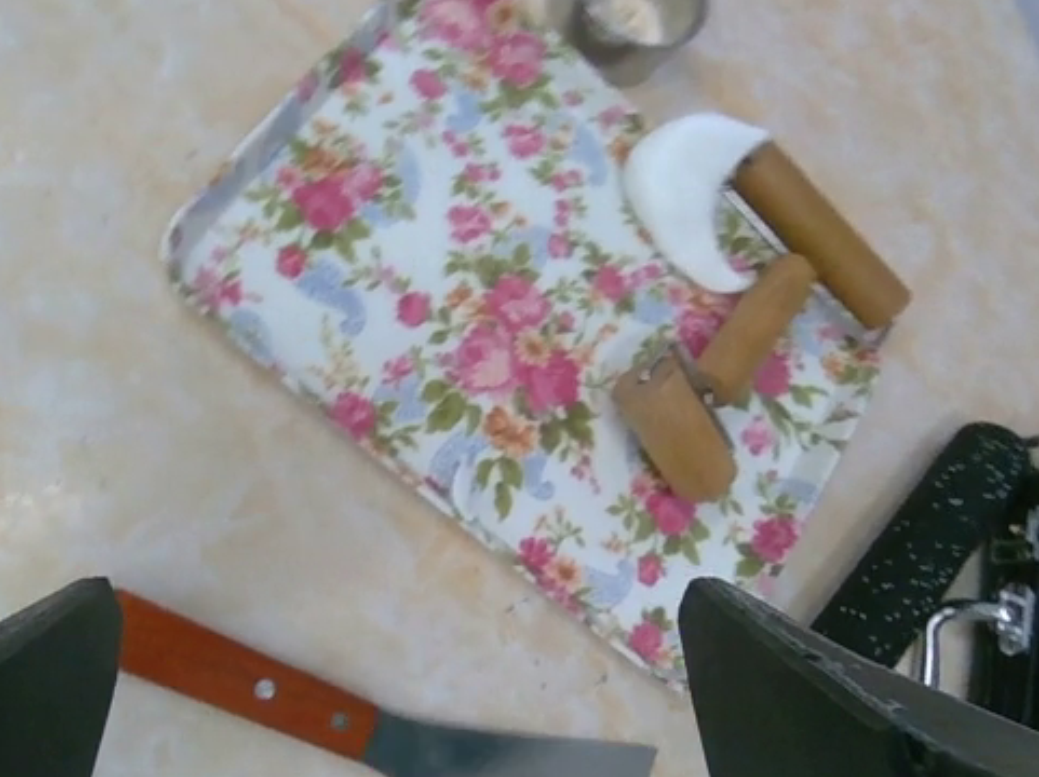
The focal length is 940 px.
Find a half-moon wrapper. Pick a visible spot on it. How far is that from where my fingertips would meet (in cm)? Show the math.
Where the fingertips would meet: at (401, 598), depth ≈ 14.9 cm
Half-moon wrapper: at (690, 178), depth ≈ 42.6 cm
Forward = object depth − fingertip depth = 42.6 − 14.9 = 27.7 cm
Right of the fingertips ≈ 12.4 cm
Down from the fingertips ≈ -15.3 cm
Straight-line distance = √(forward² + right² + down²) = √(27.7² + 12.4² + (-15.3)²) = 34.0 cm
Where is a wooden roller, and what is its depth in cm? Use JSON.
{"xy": [819, 229], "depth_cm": 44.7}
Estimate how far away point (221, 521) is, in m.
0.358
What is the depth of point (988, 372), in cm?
51.2
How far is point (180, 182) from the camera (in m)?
0.373
